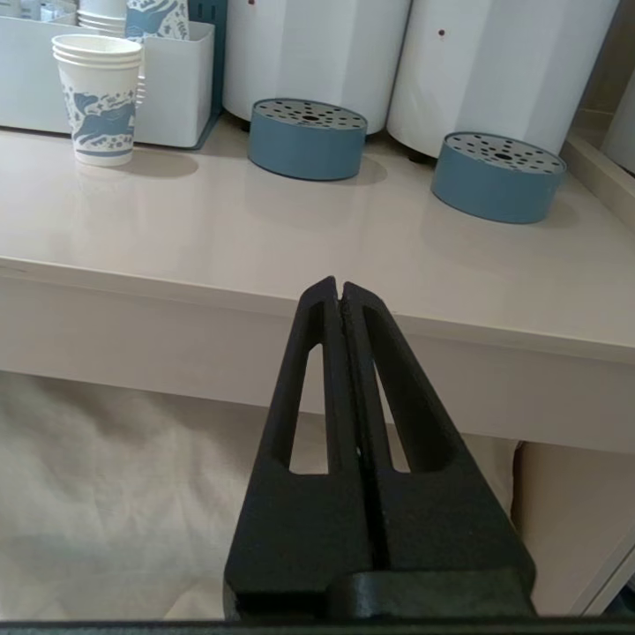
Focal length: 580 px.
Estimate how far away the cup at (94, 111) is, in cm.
48.9
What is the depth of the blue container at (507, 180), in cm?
53.7
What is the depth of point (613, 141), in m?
0.747
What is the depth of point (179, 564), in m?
0.694
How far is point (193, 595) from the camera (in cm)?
69.1
